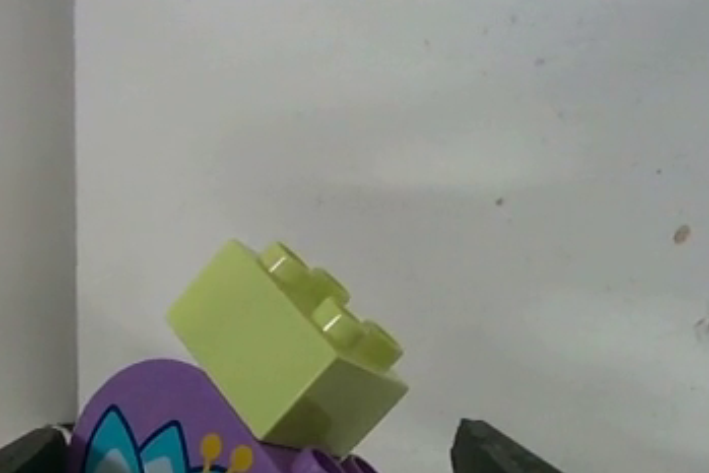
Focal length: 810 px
the square lime brick at column 265, row 321 range from camera - 0.134 metres
